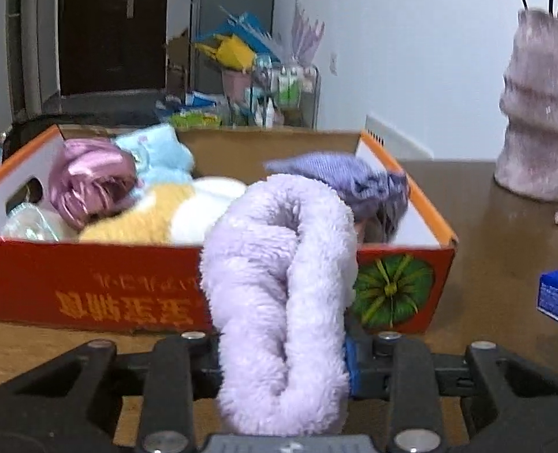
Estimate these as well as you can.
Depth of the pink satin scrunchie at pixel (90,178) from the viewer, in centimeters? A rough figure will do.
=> approximately 27 cm
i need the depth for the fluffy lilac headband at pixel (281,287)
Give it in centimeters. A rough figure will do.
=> approximately 13 cm
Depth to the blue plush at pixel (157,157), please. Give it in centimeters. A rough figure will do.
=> approximately 38 cm
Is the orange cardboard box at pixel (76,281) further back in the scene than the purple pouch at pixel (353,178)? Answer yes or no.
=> no
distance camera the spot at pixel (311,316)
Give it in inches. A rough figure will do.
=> approximately 4 in
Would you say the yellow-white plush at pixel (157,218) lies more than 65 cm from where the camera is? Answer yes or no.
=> no
